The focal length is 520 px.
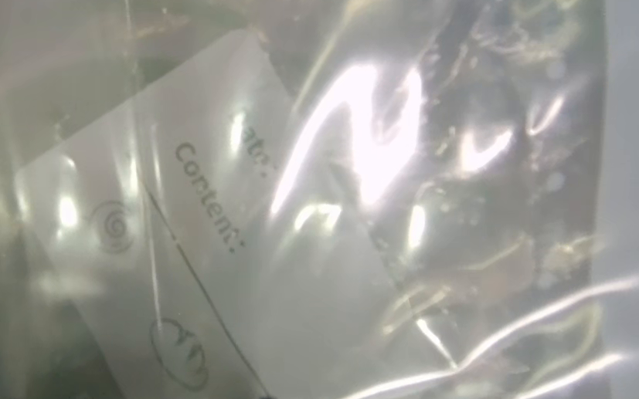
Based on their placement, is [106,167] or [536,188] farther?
[536,188]

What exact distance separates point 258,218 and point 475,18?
0.201 feet

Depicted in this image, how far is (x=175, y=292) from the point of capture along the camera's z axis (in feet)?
0.331

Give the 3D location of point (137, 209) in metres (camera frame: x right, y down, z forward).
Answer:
(-0.035, 0.002, 0.098)

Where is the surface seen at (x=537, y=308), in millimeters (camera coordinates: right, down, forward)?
(40, 19, 127)

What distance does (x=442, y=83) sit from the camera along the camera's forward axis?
119 millimetres

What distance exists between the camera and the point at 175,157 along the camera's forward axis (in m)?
0.100

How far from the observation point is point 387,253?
4.51 inches

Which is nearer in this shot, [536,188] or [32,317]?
[32,317]

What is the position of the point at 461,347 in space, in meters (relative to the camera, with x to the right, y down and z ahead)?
(0.025, 0.026, 0.121)

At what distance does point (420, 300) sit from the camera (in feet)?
0.385

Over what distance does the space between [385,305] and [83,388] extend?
2.41 inches

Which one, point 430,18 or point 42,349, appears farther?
point 430,18

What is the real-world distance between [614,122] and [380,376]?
2.75 inches

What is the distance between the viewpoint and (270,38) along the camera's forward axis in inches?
4.20

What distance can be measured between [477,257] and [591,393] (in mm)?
34

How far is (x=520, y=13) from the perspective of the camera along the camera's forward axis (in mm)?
126

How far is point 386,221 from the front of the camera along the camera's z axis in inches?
4.51

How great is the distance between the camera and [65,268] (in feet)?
0.311

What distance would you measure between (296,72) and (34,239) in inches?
2.43
